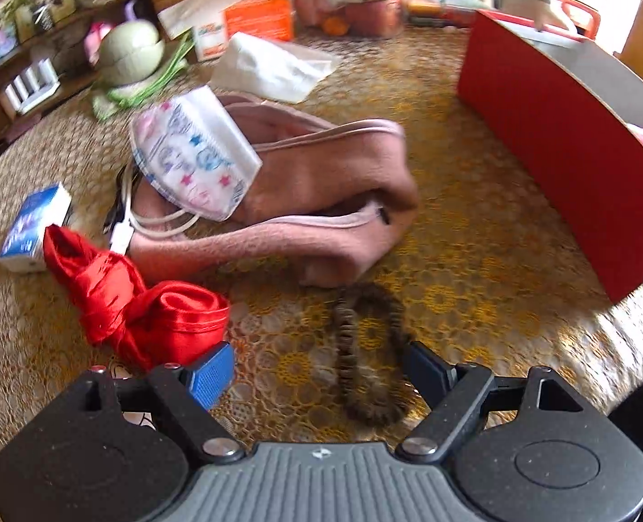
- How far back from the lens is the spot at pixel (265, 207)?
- 0.216 meters
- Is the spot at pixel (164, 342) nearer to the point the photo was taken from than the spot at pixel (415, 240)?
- yep
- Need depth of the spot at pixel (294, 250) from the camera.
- 0.177 meters
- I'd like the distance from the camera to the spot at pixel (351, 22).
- 0.397 meters
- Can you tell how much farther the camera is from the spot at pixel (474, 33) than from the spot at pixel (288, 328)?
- 0.052 meters
